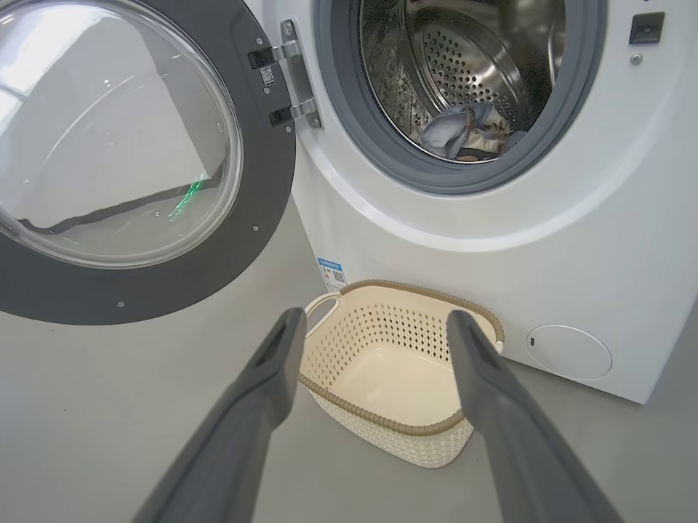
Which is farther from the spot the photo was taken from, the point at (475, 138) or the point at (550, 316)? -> The point at (475, 138) is the more distant one.
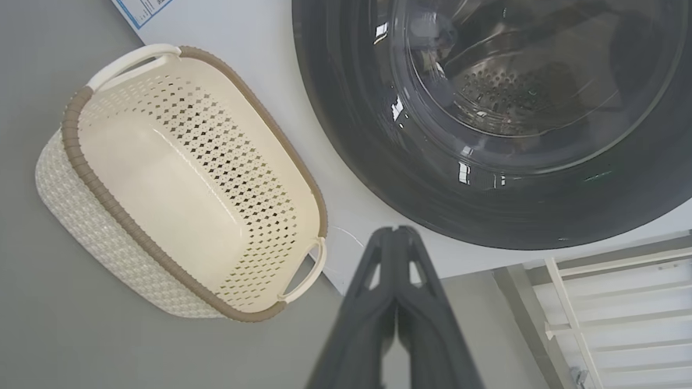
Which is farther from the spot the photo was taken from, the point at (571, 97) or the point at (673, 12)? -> The point at (571, 97) is the more distant one.
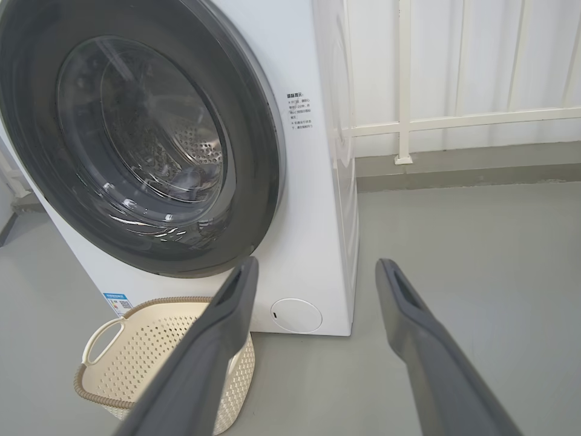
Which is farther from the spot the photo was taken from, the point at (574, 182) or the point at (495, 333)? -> The point at (574, 182) is the more distant one.
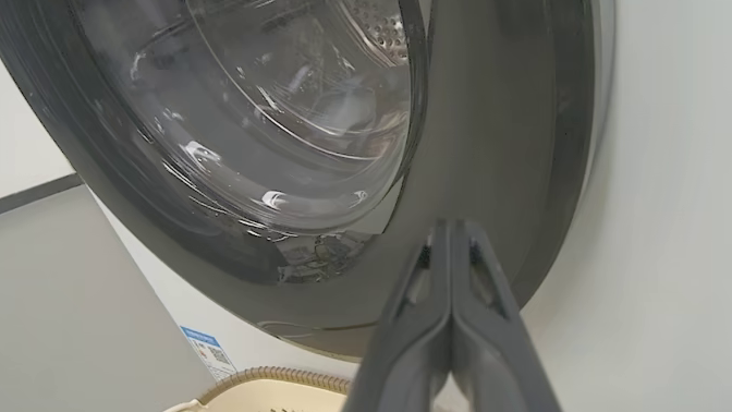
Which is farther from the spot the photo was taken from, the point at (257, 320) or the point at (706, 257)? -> The point at (257, 320) is the more distant one.
